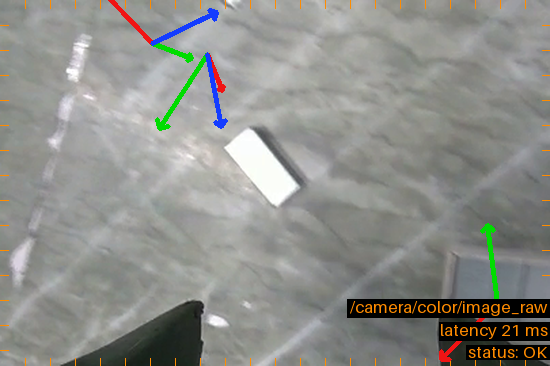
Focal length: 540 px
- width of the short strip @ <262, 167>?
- 16 millimeters
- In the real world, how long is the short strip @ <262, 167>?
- 28 millimeters
